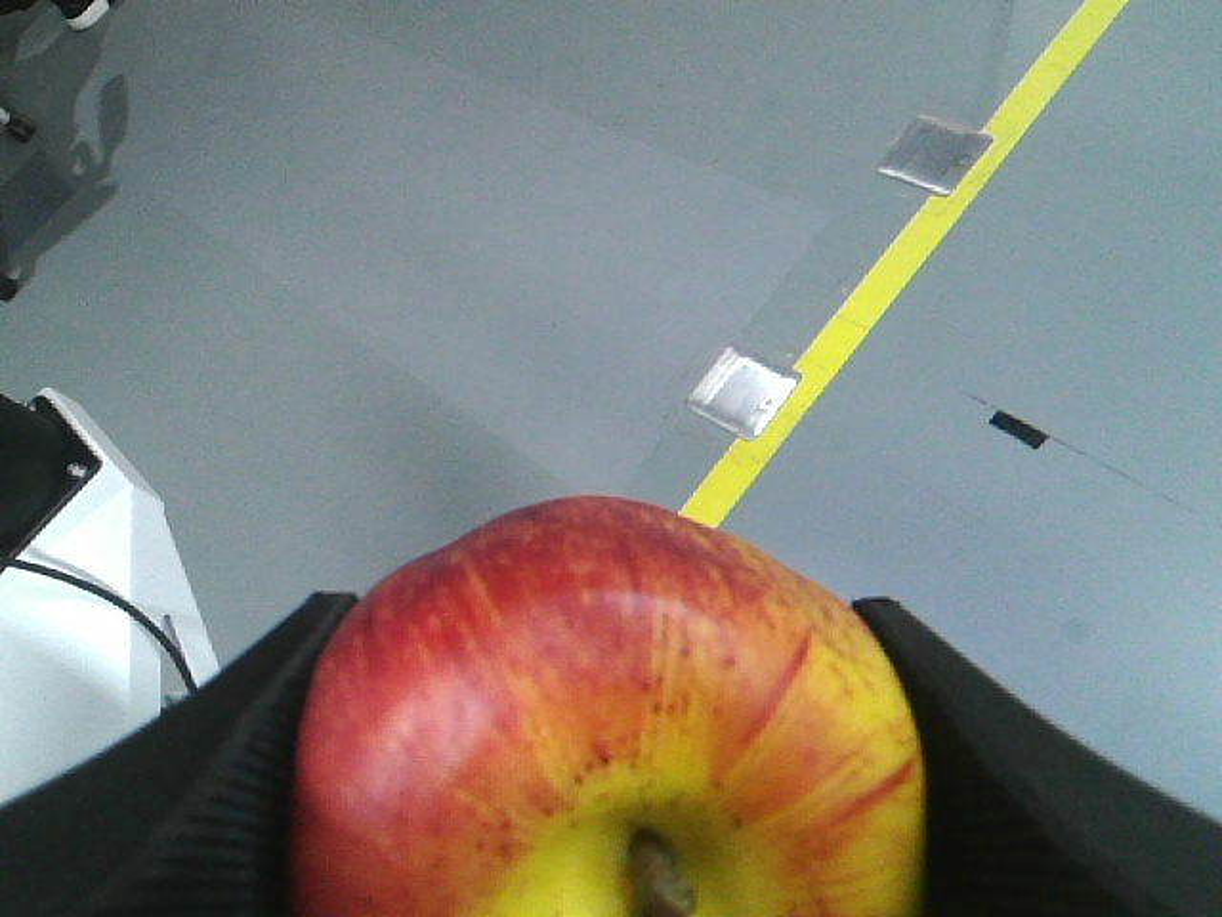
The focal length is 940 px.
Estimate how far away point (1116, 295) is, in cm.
117.6
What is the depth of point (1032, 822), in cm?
7.5
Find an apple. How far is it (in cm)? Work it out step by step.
Pixel: (596, 711)
Edge pixels: (306, 706), (907, 706)
Size in pixels = 907 − 306 = 601 px
Actual size ≈ 6.3 cm
Distance from the camera = focal length × actual size / size in pixels = 940 × 6.3 / 601 = 9.9 cm
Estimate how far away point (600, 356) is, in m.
1.400
